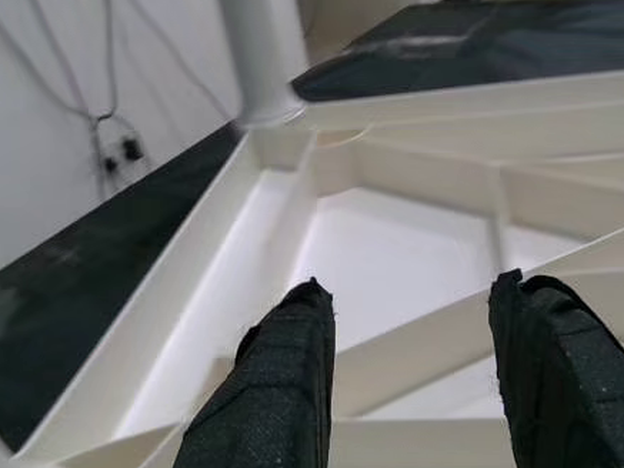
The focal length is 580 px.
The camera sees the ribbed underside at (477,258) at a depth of 0.26 metres.
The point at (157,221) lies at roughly 0.37 metres from the camera.
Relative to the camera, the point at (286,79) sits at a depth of 0.42 metres.
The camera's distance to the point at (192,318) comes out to 0.29 metres.
